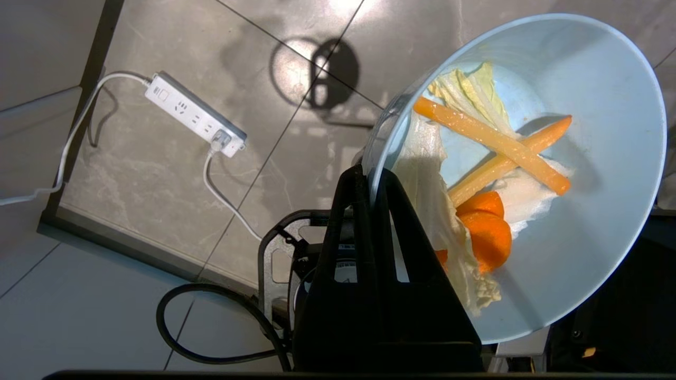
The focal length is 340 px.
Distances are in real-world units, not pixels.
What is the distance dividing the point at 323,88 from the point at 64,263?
672 mm

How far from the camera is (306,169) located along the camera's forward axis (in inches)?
32.03

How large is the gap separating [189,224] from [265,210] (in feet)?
0.662

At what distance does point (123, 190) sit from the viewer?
82.5 cm

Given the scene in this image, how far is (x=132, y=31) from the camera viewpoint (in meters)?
0.655

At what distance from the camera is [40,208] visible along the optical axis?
2.314ft

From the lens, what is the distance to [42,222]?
828 mm

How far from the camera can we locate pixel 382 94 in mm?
736

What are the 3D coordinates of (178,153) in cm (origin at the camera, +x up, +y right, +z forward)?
(9.6, -36.6, 78.1)

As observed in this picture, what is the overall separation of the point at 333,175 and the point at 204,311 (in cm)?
47.2

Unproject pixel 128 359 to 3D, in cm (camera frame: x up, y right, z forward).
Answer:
(-31.7, -40.9, 66.1)

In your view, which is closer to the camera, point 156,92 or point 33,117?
point 33,117

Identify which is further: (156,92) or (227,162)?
(227,162)

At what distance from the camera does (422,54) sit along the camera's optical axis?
698mm

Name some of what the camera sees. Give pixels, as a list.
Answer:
- scraps (488,179)
- dish (597,174)

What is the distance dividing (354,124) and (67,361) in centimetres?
70.0

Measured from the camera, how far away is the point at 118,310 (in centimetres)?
72.7

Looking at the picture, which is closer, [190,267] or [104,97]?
[104,97]
